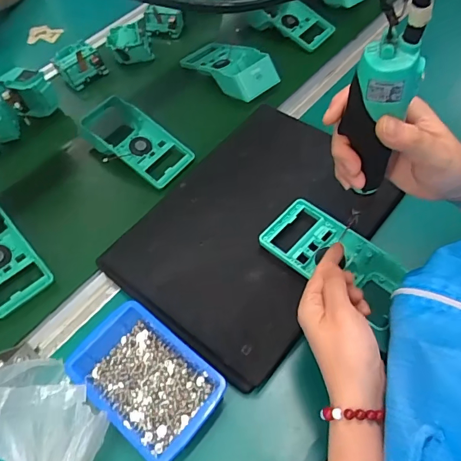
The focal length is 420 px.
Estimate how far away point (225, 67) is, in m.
0.715
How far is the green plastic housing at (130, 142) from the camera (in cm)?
66.0
